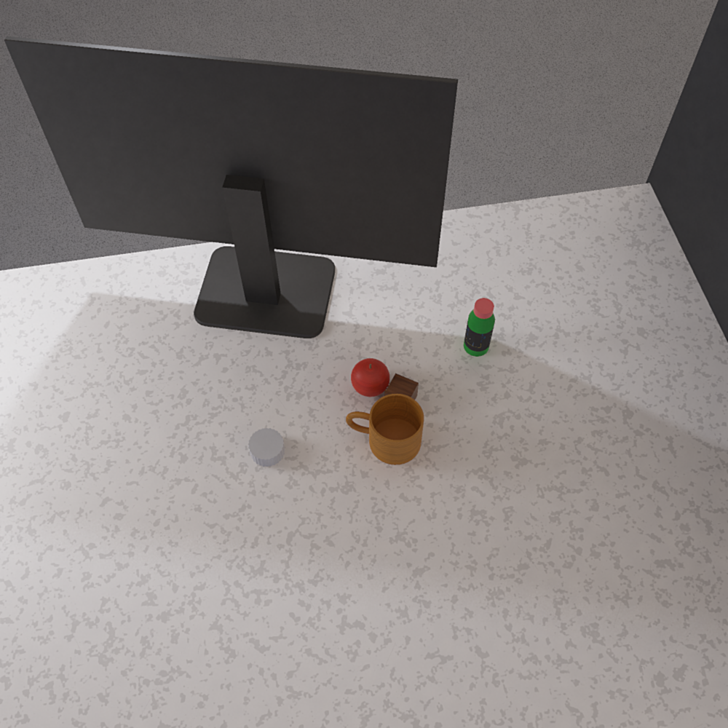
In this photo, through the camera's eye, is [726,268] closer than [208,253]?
Yes

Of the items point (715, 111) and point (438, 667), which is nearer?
point (438, 667)

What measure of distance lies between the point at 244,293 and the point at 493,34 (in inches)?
84.50

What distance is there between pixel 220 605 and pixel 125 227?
606 millimetres

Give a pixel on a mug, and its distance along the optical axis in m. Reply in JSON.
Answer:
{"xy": [392, 424], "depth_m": 1.284}

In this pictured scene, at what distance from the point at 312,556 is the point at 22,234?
184.8cm

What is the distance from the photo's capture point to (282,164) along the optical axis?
1.155 metres

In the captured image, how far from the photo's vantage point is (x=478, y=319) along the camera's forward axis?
4.197 feet

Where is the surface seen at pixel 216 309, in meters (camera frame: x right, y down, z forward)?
(-0.246, -0.091, 1.394)

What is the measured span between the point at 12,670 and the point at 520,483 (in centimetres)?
74.3

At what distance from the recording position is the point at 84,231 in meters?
2.591

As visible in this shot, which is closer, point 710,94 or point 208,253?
point 710,94

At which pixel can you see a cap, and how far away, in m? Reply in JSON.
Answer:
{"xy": [266, 447], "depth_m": 1.242}

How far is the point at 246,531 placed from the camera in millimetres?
1198

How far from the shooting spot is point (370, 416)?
1210 millimetres

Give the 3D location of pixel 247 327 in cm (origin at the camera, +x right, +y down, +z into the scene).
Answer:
(-19.3, -5.9, 137.4)

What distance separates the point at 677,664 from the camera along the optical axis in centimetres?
109.9

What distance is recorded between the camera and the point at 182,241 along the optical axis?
2.568 metres

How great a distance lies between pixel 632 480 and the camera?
1238 millimetres
